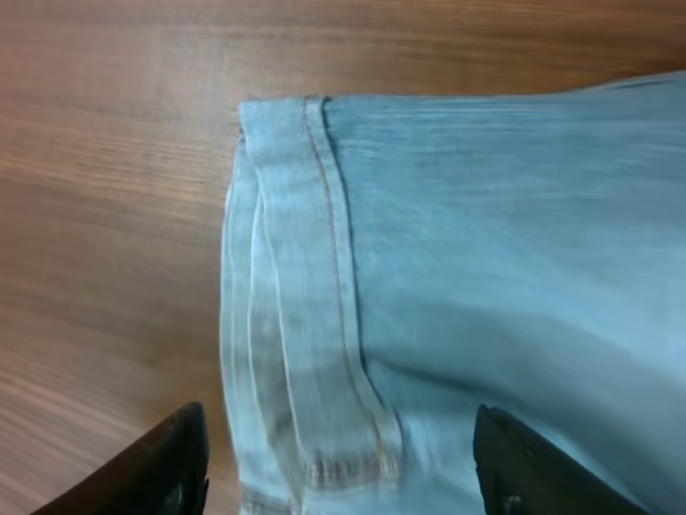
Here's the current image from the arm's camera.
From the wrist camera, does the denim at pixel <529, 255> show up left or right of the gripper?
right
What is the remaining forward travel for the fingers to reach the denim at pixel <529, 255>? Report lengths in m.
0.122
